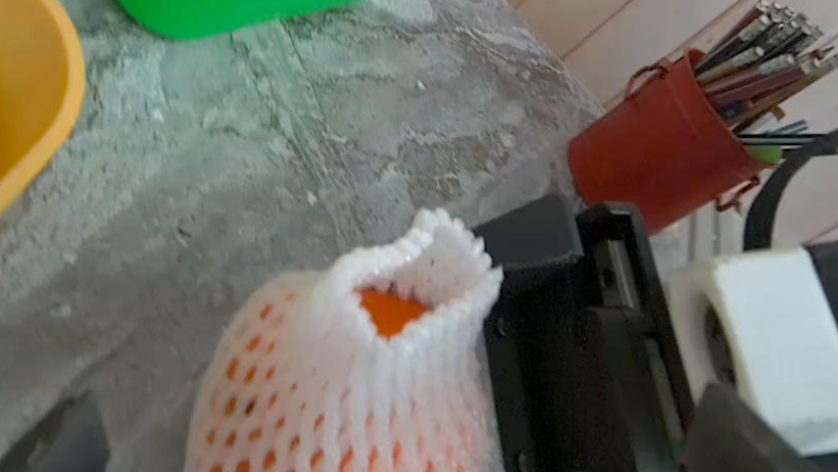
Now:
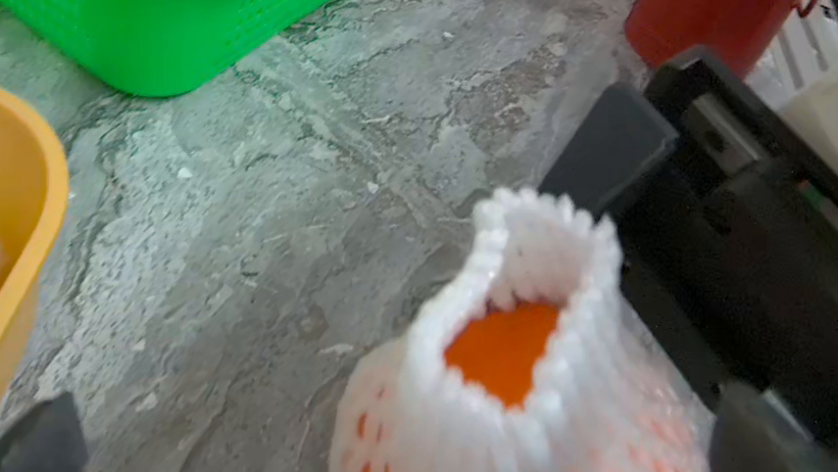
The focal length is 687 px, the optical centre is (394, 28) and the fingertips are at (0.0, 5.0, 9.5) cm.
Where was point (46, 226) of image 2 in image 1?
[56, 144]
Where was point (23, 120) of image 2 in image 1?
[60, 28]
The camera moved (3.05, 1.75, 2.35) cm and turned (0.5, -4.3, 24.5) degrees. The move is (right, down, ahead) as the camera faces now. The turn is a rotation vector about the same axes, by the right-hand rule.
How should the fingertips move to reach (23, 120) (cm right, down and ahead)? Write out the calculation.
Match in image 1: (60, 28)
Lens distortion: small
Without the rotation = (60, 28) rotated by (-0.5, 4.3, -24.5) degrees = (150, 157)
Parallax in x = 150 - 23 = 127 px
Pixels from centre = 150 - 394 = -244 px
Depth = (focal length · move right - pixels from centre · move ahead) / parallax = (687 · 3.05 - (-244) · 2.35) / 127 = (2095.35 - (-573.4)) / 127 = 2668.75 / 127 = 21.0 cm
Right of the camera ≈ -11.3 cm
Down from the camera ≈ 2.6 cm
Offset = (right, down, depth) - fingertips = (-11.3, 2.6, 21.0) - (0.0, 5.0, 9.5) = (-11.3, -2.4, 11.5) cm
Between the fingers? no
